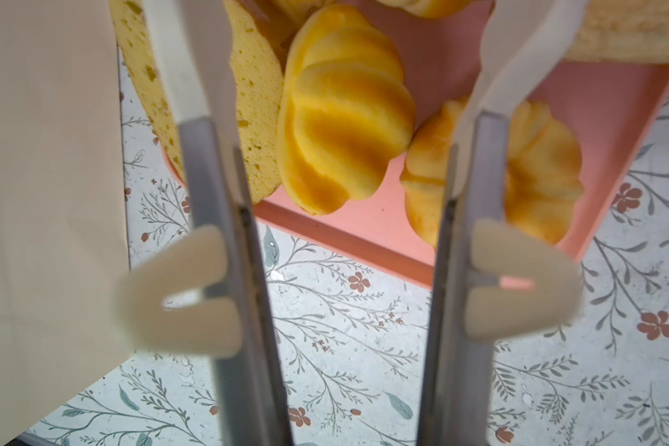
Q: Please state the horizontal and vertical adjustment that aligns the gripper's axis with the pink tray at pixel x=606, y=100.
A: 13.2 centimeters to the right / 6.5 centimeters up
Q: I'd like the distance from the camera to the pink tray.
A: approximately 16.6 centimeters
